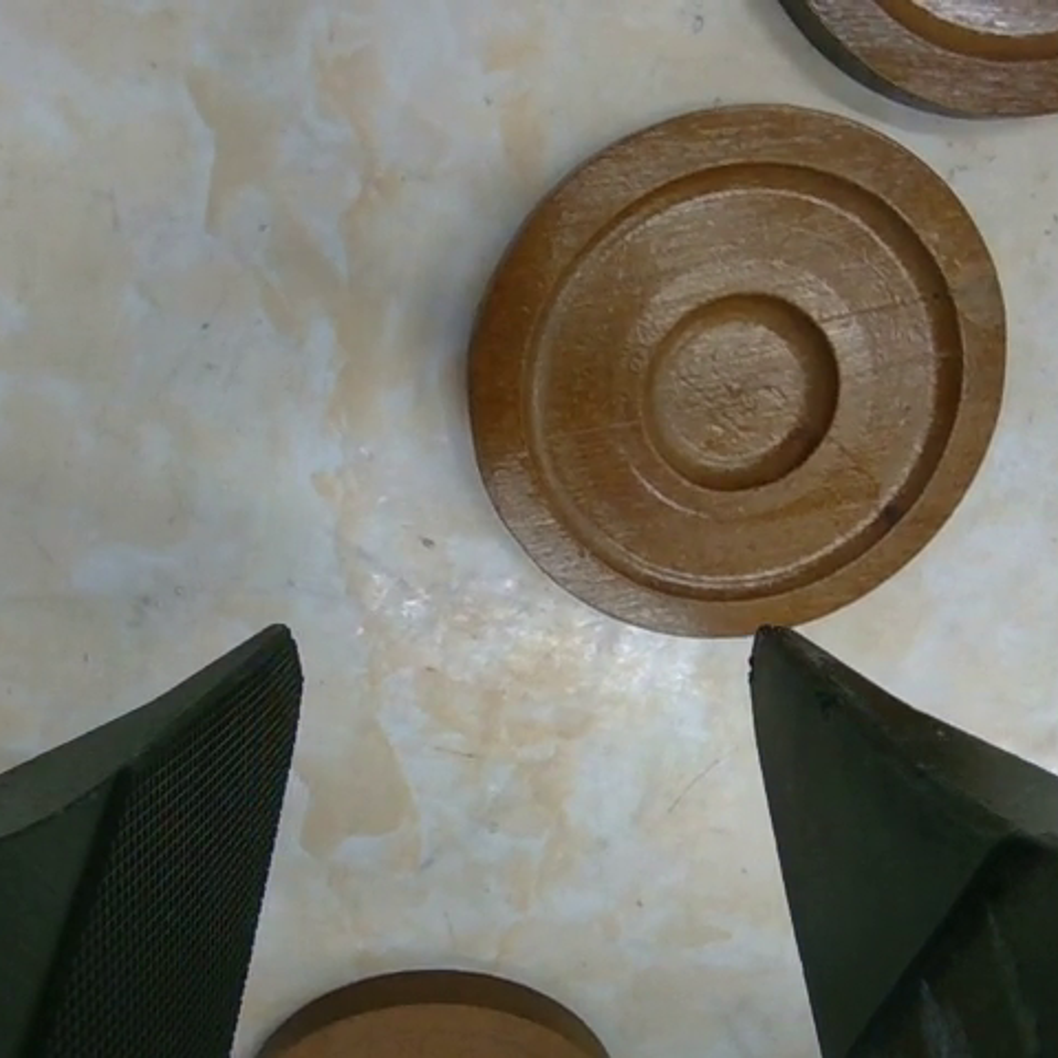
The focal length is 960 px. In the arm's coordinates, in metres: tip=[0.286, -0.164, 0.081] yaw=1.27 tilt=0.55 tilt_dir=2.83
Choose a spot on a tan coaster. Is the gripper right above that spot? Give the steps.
Tan coaster: at (466, 1015)
Spot straight below the gripper: (523, 533)
Gap right in the picture: about -0.015 m
Gap up in the picture: about -0.137 m
Picture right, in the arm's axes = (cos(yaw), sin(yaw)) = (cos(1.27), sin(1.27)) = (0.296, 0.955)
Picture up, in the arm's axes = (-sin(yaw), cos(yaw)) = (-0.955, 0.296)
Move = gap right * picture right + gap up * picture up = -0.015 * (0.296, 0.955) + (-0.137) * (-0.955, 0.296) = (0.126, -0.055) m
Goal = tip + move = (0.286, -0.164) + (0.126, -0.055) = (0.412, -0.219) m
Distance to move = sqrt(0.126^2 + (-0.055)^2) = 0.137 m
Lined up (within 0.02 m)? 0.137 >= 0.02, so no
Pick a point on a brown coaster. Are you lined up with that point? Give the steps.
Brown coaster: at (739, 340)
Spot straight below the gripper: (523, 533)
Gap right in the picture: about 0.044 m
Gap up in the picture: about 0.041 m
Picture right, in the arm's axes = (cos(yaw), sin(yaw)) = (cos(1.27), sin(1.27)) = (0.296, 0.955)
Picture up, in the arm's axes = (-sin(yaw), cos(yaw)) = (-0.955, 0.296)
Move = gap right * picture right + gap up * picture up = 0.044 * (0.296, 0.955) + 0.041 * (-0.955, 0.296) = (-0.026, 0.054) m
Goal = tip + move = (0.286, -0.164) + (-0.026, 0.054) = (0.260, -0.110) m
Distance to move = sqrt((-0.026)^2 + 0.054^2) = 0.060 m
Lined up (within 0.02 m)? 0.060 >= 0.02, so no
